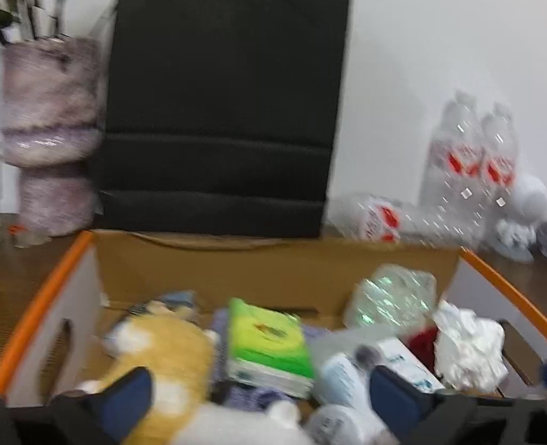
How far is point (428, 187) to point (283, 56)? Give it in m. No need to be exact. 0.30 m.
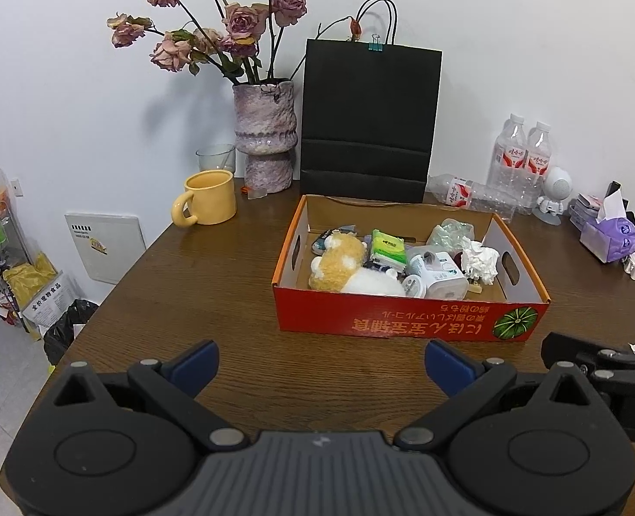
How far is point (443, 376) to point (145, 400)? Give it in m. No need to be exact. 0.11 m.
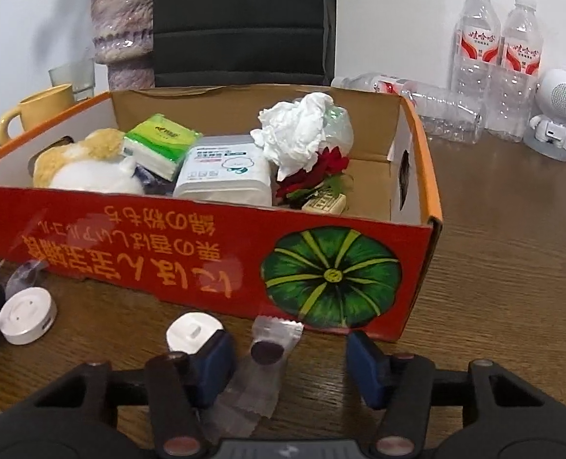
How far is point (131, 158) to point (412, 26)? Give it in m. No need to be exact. 0.46 m.
